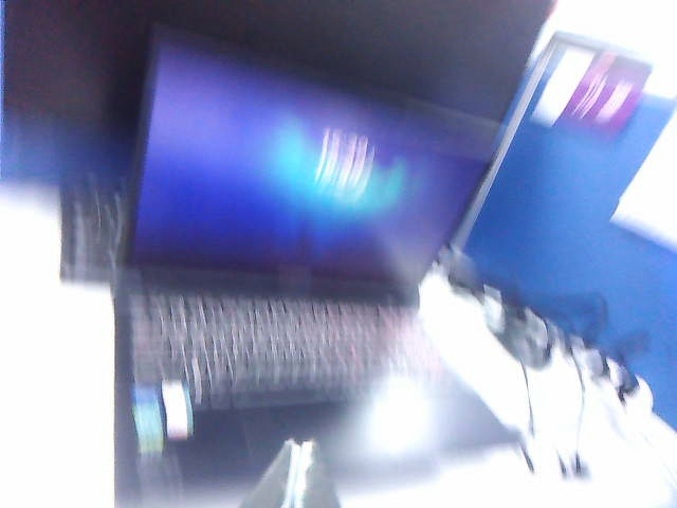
Question: What is the distance between the camera and the surface at (608, 162)? No need to be exact.
Answer: 79 cm.

Question: What is the distance between the camera and the surface at (225, 152)? No need to be exact.
Answer: 42 cm.

Question: What is the distance between the camera and the surface at (344, 329)? No need to be exact.
Answer: 51 cm.

Question: What is the distance between the camera and the surface at (636, 70)? No need to be exact.
Answer: 76 cm.

Question: What is the distance between the camera and the surface at (605, 339)? No need to be exact.
Answer: 79 cm.

Question: What is the distance between the camera and the surface at (148, 31)? No need to be exact.
Answer: 45 cm.

Question: What's the depth of the surface at (348, 407) in this frame? No need to be exact.
Answer: 40 cm.

